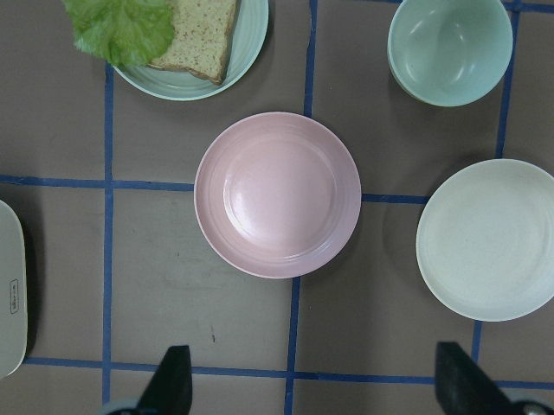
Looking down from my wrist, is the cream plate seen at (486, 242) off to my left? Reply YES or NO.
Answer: NO
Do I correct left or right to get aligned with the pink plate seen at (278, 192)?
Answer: left
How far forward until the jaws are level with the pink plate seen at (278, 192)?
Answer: 34.4cm
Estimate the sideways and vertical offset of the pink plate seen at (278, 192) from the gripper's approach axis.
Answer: left: 1.4cm, up: 4.2cm
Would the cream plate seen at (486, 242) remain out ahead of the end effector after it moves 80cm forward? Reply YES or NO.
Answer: NO
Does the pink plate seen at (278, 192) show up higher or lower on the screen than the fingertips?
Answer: higher
